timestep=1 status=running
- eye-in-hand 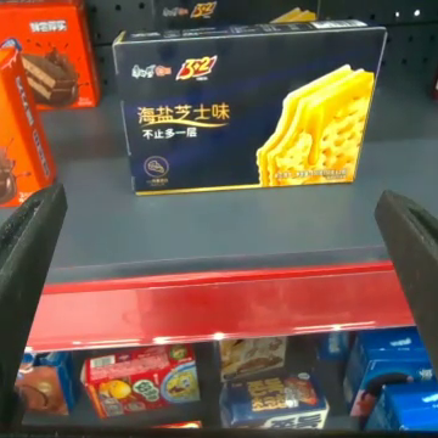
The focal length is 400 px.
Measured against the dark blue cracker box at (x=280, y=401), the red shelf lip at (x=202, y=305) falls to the left in the image.
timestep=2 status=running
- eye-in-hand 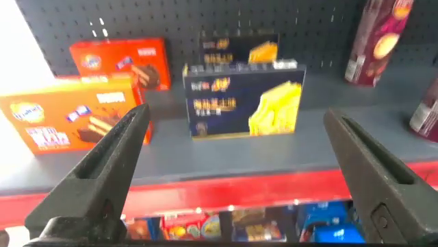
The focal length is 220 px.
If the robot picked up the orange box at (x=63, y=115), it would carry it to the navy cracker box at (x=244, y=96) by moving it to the right in the frame.
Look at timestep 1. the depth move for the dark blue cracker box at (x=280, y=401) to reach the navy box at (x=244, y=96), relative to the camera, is closer
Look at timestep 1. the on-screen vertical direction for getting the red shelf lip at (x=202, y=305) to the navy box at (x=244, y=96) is up
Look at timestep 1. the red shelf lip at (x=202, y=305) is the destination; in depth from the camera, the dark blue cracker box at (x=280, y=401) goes closer
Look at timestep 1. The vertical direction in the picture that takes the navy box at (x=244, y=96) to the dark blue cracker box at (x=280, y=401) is down.
